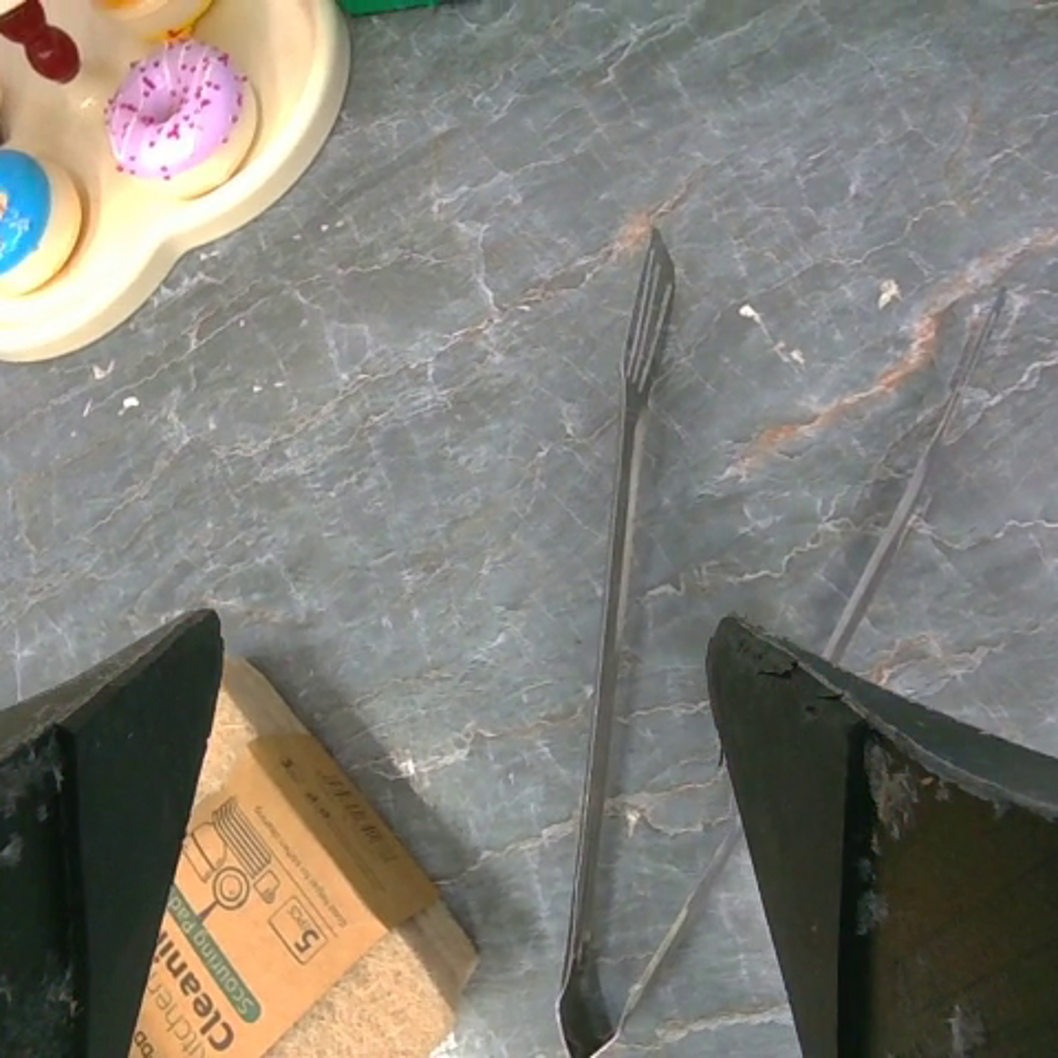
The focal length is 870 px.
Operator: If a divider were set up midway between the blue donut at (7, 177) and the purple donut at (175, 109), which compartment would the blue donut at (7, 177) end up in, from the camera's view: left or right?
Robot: left
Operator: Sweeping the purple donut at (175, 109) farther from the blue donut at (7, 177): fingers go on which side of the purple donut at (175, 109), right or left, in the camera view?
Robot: left
